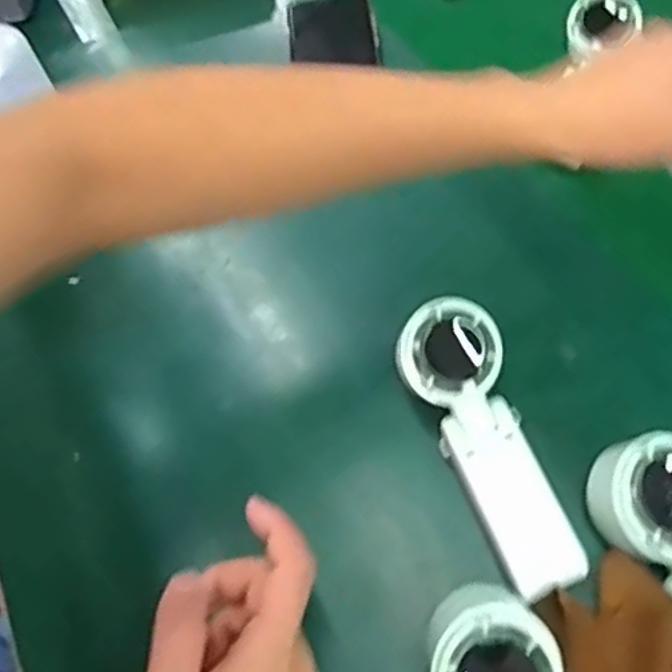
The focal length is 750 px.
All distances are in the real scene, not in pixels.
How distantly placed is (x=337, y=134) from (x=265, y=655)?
23.6cm

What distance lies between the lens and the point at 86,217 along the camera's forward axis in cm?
32.3

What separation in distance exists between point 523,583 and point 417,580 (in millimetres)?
62

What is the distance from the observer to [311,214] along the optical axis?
53.4 cm

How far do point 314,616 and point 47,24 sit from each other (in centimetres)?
59.6

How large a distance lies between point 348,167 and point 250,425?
206 millimetres

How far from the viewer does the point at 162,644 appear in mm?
364

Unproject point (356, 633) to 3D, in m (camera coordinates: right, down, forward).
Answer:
(0.012, 0.158, 0.440)

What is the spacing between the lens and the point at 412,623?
0.43m

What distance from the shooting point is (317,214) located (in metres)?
0.54

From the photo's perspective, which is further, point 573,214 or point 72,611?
point 573,214

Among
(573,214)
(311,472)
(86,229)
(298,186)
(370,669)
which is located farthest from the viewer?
(573,214)

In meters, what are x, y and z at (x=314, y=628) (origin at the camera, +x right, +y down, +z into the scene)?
(-0.011, 0.157, 0.448)

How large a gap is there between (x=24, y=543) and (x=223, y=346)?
15.9 cm

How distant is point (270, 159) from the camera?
0.35m

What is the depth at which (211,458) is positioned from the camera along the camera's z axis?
50.0 centimetres

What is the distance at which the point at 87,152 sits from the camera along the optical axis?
1.005ft

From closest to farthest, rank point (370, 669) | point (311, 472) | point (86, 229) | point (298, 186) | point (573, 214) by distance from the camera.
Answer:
point (86, 229) < point (298, 186) < point (370, 669) < point (311, 472) < point (573, 214)

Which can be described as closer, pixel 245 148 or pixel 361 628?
pixel 245 148

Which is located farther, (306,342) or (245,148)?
(306,342)

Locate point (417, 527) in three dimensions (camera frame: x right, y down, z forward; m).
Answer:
(0.049, 0.109, 0.464)

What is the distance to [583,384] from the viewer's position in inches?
18.99

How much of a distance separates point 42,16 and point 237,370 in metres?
0.46
